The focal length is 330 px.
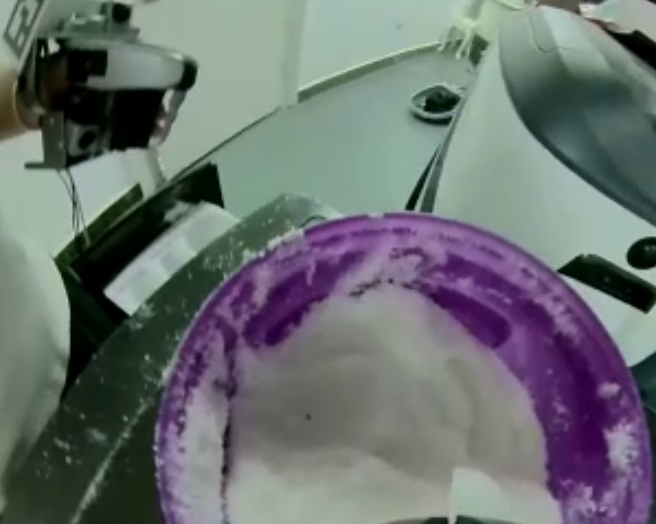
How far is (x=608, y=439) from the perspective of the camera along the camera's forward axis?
0.086 metres

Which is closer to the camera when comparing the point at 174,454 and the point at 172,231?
the point at 174,454

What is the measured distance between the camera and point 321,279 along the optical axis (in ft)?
0.475

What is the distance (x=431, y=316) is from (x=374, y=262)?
0.146 ft

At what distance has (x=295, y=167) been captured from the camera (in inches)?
75.81

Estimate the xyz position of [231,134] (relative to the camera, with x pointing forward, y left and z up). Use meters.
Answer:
(2.125, 0.597, 0.766)

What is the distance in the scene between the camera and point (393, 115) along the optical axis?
7.780 feet

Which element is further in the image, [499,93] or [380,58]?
[380,58]

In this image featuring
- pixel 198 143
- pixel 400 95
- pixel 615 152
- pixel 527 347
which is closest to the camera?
pixel 527 347

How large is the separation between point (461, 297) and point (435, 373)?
0.140 feet

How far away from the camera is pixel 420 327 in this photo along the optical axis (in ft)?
0.527

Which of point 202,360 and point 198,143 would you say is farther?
point 198,143

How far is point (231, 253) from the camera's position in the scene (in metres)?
0.334

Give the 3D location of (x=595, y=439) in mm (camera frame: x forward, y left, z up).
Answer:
(93, -109, -72)

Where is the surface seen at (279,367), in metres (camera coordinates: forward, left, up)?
(0.141, 0.022, -0.043)

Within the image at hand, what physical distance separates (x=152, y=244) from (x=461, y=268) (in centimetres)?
37.9

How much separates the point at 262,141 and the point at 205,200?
5.816ft

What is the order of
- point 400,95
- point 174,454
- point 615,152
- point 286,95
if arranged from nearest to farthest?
point 174,454 → point 615,152 → point 286,95 → point 400,95

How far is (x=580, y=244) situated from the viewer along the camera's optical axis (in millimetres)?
329

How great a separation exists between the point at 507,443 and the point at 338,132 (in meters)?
2.237

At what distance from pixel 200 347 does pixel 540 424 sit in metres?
0.161

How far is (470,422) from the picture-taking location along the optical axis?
0.477 feet

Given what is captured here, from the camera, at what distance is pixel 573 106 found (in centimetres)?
28.0
